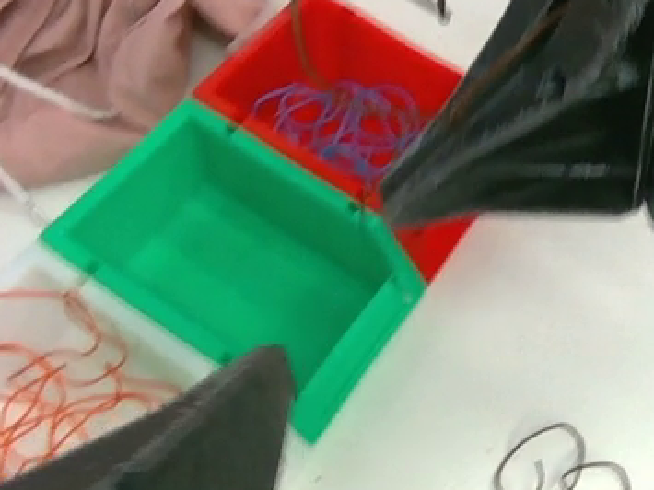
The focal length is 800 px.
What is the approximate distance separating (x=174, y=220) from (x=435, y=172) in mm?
342

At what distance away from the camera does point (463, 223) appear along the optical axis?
517 mm

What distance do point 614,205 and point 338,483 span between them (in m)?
0.295

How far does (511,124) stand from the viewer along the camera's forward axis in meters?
0.212

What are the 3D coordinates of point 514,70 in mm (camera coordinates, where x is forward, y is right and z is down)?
(210, 51, -47)

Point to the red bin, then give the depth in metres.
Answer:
(343, 17), 0.539 metres

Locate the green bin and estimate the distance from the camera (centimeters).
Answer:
(233,244), 54.5 centimeters

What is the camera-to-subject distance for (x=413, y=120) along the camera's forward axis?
549 mm

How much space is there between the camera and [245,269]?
21.10 inches

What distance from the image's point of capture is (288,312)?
523 mm

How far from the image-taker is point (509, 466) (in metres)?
0.478

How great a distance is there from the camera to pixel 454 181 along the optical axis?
9.29 inches

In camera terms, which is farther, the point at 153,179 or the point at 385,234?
the point at 153,179

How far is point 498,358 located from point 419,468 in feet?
0.290

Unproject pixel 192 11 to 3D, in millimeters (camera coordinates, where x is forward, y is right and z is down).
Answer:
(553, -85, -153)

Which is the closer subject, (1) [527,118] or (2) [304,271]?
(1) [527,118]

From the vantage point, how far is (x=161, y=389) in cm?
49.7

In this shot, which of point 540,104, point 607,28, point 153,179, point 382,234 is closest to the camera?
point 607,28

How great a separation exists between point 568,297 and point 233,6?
0.296 meters
